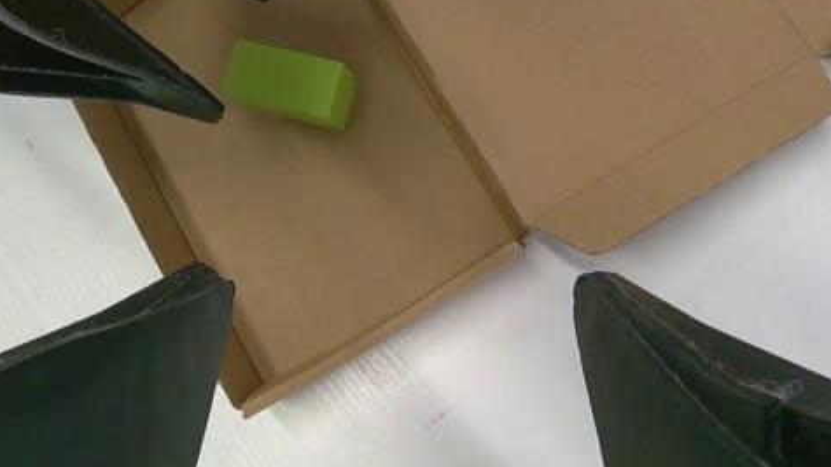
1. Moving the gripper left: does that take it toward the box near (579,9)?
Nope.
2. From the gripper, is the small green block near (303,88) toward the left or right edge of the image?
Left.
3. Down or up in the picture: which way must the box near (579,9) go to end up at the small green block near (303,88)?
Down.
